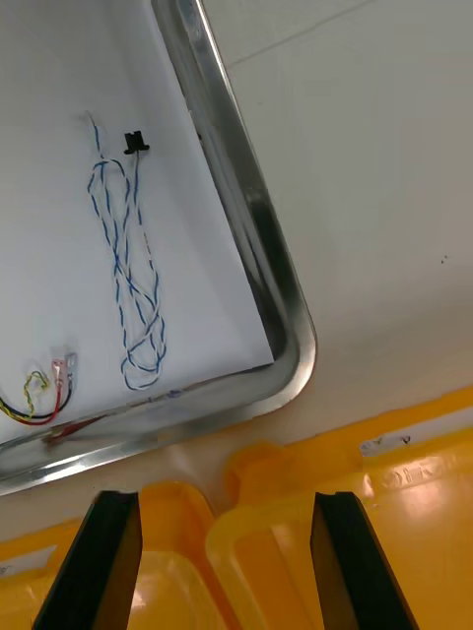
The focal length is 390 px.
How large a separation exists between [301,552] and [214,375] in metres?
0.15

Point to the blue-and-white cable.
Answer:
[128,265]

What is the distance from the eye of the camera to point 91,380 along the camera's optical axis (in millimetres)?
248

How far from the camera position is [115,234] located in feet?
0.74

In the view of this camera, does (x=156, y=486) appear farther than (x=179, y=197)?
Yes

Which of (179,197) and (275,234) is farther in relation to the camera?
(179,197)

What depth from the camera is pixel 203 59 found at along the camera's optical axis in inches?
6.96

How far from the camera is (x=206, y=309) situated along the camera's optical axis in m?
0.23

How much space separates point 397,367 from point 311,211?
4.36 inches

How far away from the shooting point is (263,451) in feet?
0.83

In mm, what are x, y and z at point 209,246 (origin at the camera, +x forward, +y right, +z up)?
(223, -11, 39)

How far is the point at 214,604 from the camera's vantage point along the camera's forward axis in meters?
0.21

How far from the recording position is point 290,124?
20.9cm

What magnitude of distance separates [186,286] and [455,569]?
0.28 m

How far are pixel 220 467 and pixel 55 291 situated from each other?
0.514ft

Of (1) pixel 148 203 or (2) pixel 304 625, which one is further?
(2) pixel 304 625

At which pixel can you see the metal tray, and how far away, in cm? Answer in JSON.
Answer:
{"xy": [281, 294], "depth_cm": 20.0}

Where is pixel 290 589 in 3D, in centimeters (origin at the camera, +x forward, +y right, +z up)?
(27.3, 4.4, -19.5)

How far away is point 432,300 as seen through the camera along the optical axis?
230 mm
